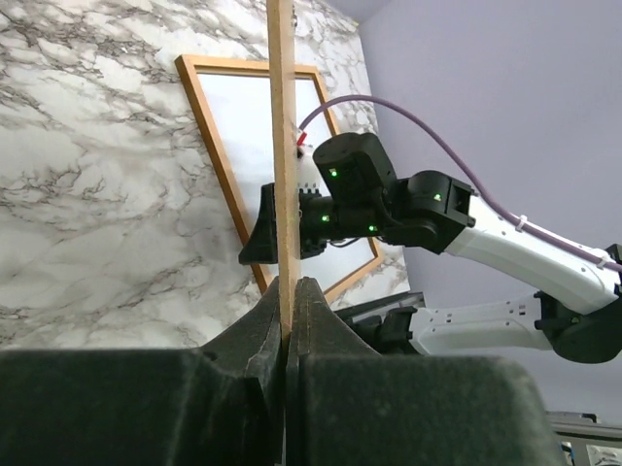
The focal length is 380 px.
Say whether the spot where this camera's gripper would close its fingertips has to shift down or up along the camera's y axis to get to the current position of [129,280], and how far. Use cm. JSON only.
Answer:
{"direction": "down", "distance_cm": 3.1}

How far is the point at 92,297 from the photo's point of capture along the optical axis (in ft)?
1.34

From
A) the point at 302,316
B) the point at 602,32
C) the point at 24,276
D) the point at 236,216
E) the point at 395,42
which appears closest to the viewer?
the point at 302,316

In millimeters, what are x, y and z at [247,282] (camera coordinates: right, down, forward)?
(-99, 66, 570)

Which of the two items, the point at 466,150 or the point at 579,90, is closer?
the point at 579,90

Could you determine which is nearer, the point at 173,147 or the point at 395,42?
the point at 173,147

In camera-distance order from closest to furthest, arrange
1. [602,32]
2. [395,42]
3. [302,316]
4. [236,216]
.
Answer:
[302,316] < [236,216] < [602,32] < [395,42]

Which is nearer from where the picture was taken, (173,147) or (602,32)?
(173,147)

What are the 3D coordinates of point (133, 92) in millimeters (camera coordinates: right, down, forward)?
(-235, -190, 493)

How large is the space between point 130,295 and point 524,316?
49.3cm

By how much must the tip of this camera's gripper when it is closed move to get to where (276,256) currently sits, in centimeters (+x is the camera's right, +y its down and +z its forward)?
(-4.2, 0.6, 34.4)

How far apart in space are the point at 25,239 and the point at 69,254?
1.62 inches

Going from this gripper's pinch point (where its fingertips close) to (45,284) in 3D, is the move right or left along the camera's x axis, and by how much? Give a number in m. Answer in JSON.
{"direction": "left", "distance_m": 0.264}

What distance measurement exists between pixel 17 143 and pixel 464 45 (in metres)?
0.88

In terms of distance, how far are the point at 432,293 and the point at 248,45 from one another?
692 millimetres

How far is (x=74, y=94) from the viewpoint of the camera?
43.7cm

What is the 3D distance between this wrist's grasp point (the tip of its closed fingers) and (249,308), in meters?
0.43

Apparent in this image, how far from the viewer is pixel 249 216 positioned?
1.966 ft

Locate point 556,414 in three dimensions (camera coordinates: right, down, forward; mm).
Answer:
(495, 360, 767)

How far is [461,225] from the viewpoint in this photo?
383mm

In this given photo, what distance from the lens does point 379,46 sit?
3.301 ft

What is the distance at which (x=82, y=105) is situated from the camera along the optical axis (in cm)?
44.2

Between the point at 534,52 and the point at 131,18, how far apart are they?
0.76 metres

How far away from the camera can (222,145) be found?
22.30 inches

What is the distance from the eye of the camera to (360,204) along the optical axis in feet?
1.40

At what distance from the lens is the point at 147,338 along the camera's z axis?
44.5cm

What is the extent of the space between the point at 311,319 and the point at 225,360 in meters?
0.03
